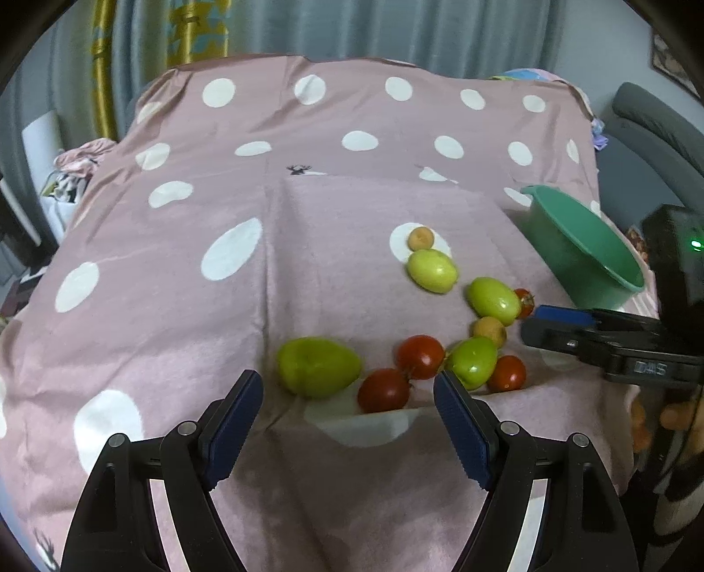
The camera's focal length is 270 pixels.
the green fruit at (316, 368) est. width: 1.9 inches
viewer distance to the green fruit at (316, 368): 5.6 inches
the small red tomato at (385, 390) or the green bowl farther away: The green bowl
